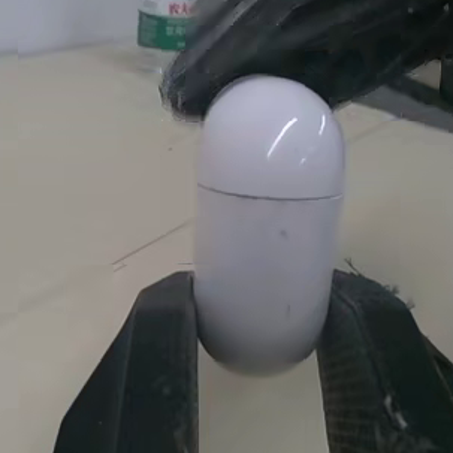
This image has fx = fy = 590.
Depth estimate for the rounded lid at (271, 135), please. 0.079 meters
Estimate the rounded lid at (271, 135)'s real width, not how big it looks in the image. 0.020 meters
